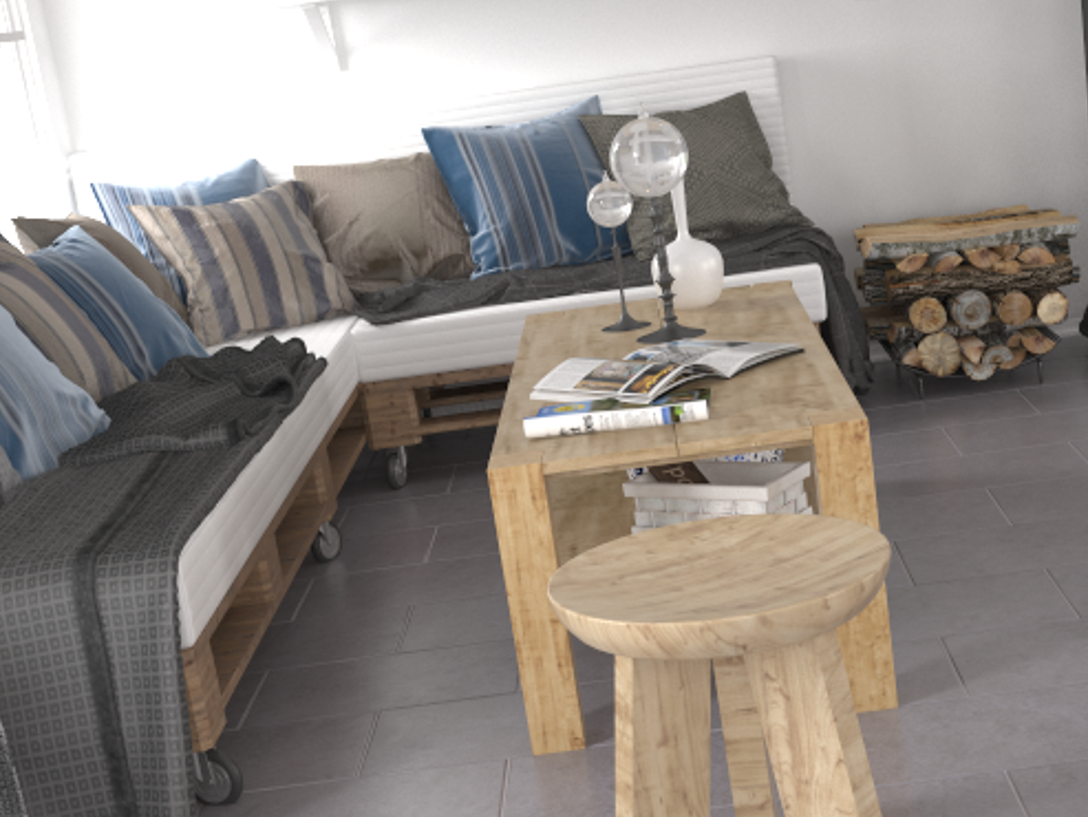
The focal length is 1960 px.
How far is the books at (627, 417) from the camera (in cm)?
329.0
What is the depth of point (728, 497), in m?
3.281
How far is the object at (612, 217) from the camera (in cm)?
408.4
